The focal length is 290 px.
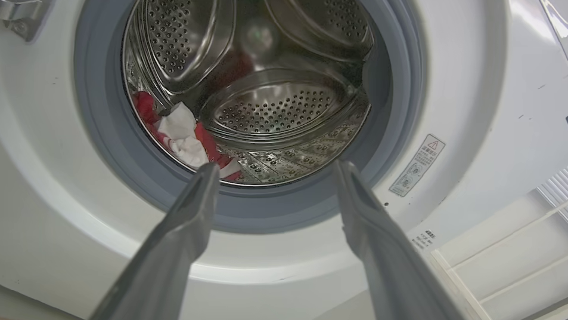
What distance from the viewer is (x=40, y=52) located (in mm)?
262

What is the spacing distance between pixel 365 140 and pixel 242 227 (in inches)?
7.56

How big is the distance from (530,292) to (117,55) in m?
2.70

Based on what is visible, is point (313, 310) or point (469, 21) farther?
point (313, 310)

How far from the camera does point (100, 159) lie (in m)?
0.33

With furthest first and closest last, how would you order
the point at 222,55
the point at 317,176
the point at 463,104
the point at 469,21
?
the point at 222,55 → the point at 317,176 → the point at 463,104 → the point at 469,21

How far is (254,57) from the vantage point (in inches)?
25.33

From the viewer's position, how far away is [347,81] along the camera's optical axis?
2.280ft

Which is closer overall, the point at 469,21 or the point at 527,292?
the point at 469,21

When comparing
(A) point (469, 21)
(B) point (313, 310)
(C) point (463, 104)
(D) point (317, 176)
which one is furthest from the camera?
(B) point (313, 310)

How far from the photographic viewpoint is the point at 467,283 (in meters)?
2.08

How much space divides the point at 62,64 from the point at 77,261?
0.872 ft

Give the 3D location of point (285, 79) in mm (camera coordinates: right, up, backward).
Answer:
(3, 185, -680)

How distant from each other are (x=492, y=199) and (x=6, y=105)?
542mm

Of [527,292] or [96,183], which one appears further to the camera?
[527,292]

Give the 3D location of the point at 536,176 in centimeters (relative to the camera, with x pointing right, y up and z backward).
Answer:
(29.0, -1.9, -33.3)

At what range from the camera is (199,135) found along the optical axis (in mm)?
507

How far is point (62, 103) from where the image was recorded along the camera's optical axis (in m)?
0.29

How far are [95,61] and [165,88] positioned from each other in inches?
16.86

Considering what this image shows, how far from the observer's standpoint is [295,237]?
405 millimetres

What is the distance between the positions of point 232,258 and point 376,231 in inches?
14.93

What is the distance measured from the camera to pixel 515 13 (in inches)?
9.41

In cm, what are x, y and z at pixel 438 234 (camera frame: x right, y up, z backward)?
(19.9, -9.6, -38.0)
